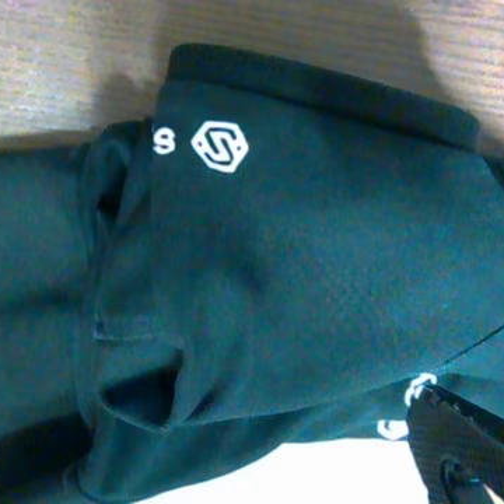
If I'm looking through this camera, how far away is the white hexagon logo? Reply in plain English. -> Its depth is about 14.4 cm.
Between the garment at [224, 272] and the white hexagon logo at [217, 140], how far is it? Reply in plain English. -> Roughly 4.2 cm.
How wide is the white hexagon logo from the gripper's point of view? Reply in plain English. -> Around 1.6 cm, I'd say.
